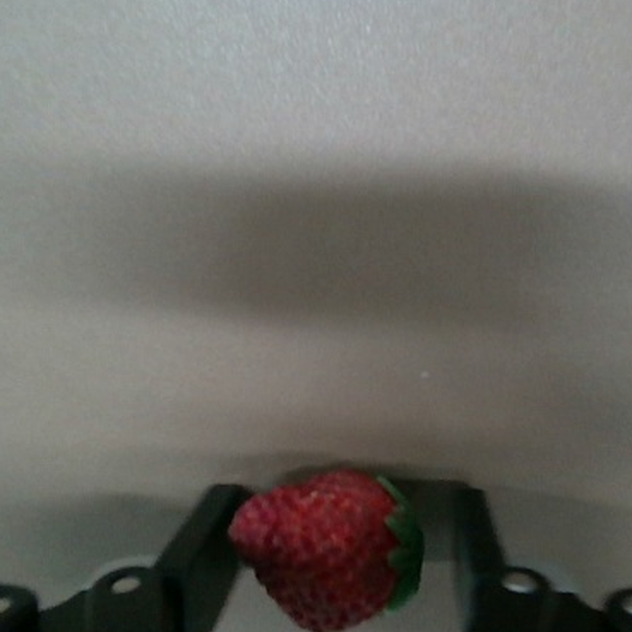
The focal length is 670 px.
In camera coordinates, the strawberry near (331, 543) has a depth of 124 millimeters.
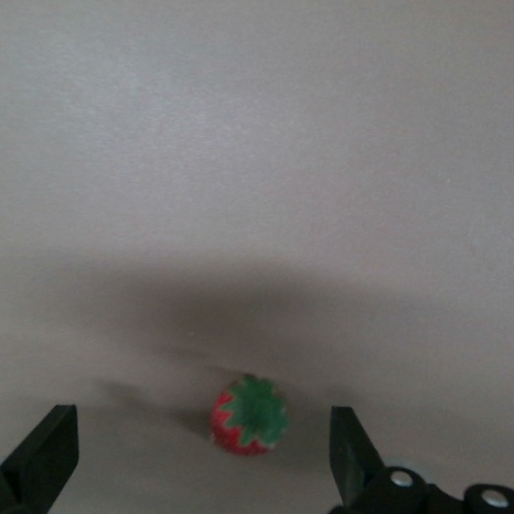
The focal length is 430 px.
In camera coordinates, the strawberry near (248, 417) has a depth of 175 millimeters.
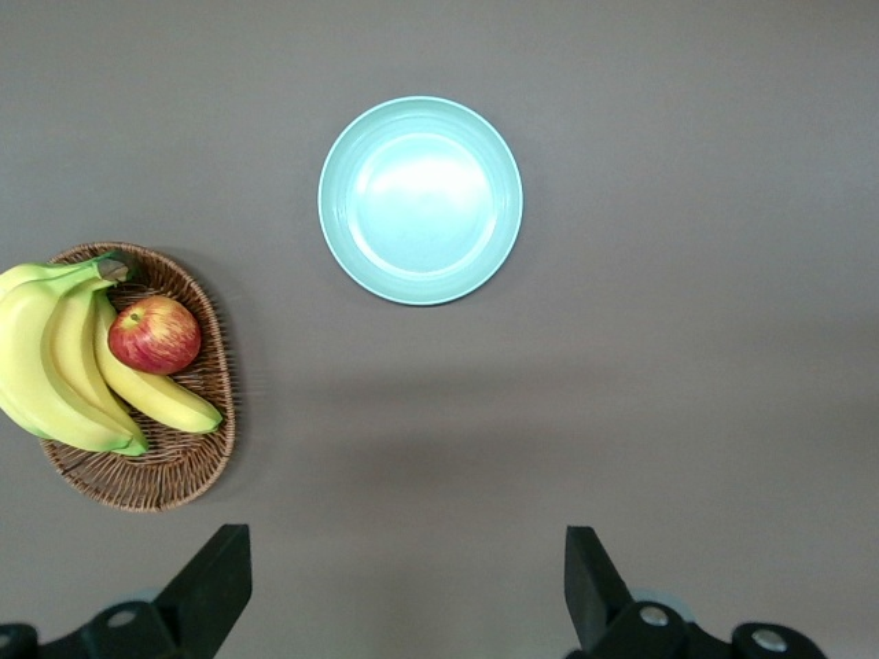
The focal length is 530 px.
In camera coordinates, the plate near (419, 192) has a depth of 530 millimeters.
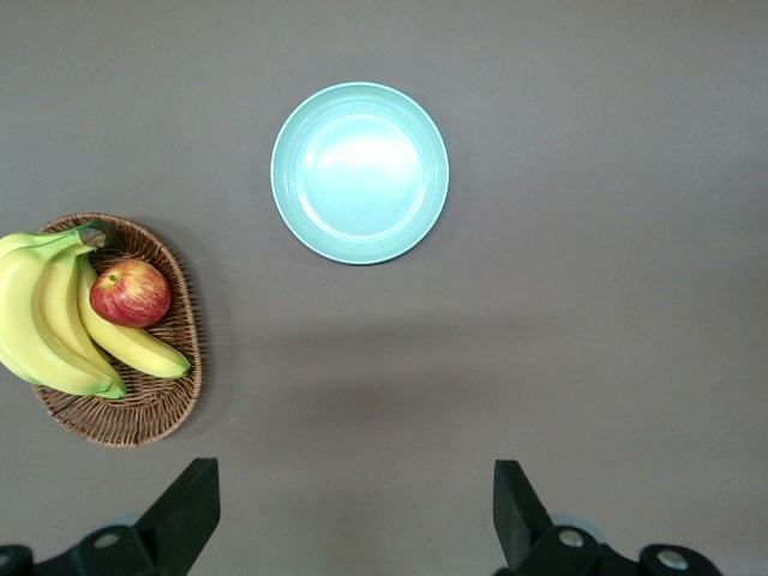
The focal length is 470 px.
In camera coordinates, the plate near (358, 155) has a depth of 529 millimeters.
